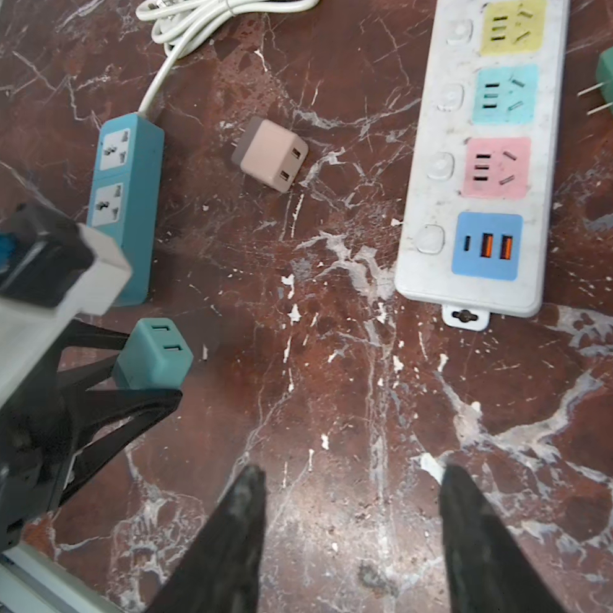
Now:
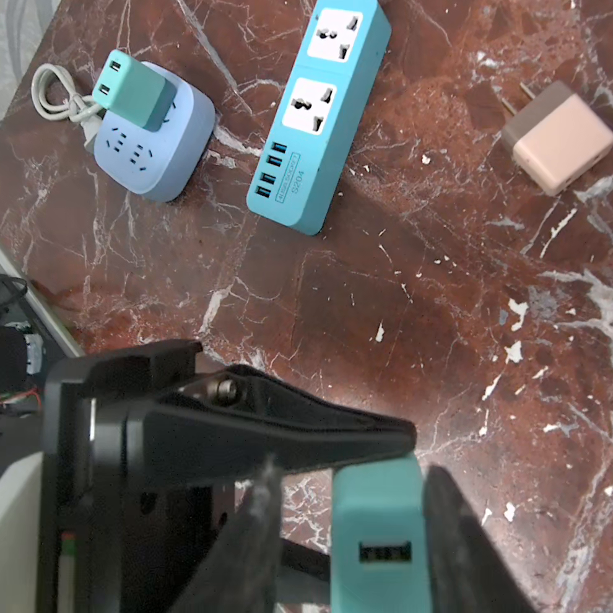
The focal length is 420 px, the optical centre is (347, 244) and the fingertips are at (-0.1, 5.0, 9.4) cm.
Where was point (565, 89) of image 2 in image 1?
[260, 119]
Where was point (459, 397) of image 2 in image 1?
[268, 370]
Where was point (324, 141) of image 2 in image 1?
[122, 223]
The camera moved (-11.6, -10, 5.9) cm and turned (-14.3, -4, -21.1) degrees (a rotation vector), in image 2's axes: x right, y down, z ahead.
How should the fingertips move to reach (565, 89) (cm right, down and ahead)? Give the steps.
Same point in image 1: (260, 119)
Lens distortion: small
Without the rotation = (260, 119) rotated by (14.3, 4, 21.1) degrees = (358, -24)
Parallax in x = 358 - 565 = -207 px
Pixels from centre = 358 - 347 = 11 px
Depth = (focal length * move right - pixels from centre * move ahead) / parallax = (420 * (-11.6) - 11 * 5.9) / (-207) = (-4872 - 64.9) / (-207) = -4936.9 / (-207) = 23.8 cm
Right of the camera: about 12.4 cm
Down from the camera: about -8.3 cm
Offset = (right, down, depth) - fingertips = (12.4, -8.3, 23.8) - (-0.1, 5.0, 9.4) = (12.5, -13.3, 14.4) cm
Would the fingertips close on that exact spot? no
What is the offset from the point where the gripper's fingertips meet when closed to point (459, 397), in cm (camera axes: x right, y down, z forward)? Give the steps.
Same point in image 1: (268, 370)
Lens distortion: small
Without the rotation = (268, 370) rotated by (14.3, 4, 21.1) degrees = (280, 233)
Parallax in x = 280 - 459 = -179 px
Pixels from centre = 280 - 347 = -67 px
Depth = (focal length * move right - pixels from centre * move ahead) / parallax = (420 * (-11.6) - (-67) * 5.9) / (-179) = (-4872 - (-395.3)) / (-179) = -4476.7 / (-179) = 25.0 cm
Right of the camera: about 6.7 cm
Down from the camera: about 8.5 cm
Offset = (right, down, depth) - fingertips = (6.7, 8.5, 25.0) - (-0.1, 5.0, 9.4) = (6.8, 3.5, 15.6) cm
Would the fingertips close on that exact spot? no
